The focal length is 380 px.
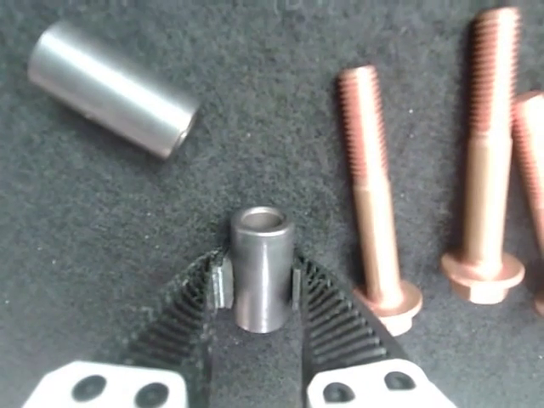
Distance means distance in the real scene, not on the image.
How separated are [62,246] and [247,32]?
9.4 cm

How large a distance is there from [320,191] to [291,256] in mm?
22

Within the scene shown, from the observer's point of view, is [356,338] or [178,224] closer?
[356,338]

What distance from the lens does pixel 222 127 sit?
0.115m

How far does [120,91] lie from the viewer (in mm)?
99

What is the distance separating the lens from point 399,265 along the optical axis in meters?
0.132

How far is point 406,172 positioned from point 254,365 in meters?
0.094

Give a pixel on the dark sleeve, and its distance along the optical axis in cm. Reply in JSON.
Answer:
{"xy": [262, 256], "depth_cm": 11.1}

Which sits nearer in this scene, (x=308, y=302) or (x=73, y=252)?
(x=308, y=302)

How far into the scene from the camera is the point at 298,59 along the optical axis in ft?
0.351

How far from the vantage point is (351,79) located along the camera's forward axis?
0.344 feet

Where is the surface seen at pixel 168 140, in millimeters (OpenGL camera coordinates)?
(-27, 16, -104)

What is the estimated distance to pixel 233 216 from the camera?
0.391 feet

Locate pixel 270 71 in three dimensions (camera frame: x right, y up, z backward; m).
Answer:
(0.000, 0.036, -0.108)

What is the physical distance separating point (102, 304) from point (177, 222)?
0.046m

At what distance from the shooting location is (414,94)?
4.30 inches

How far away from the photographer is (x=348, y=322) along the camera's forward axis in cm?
9.5
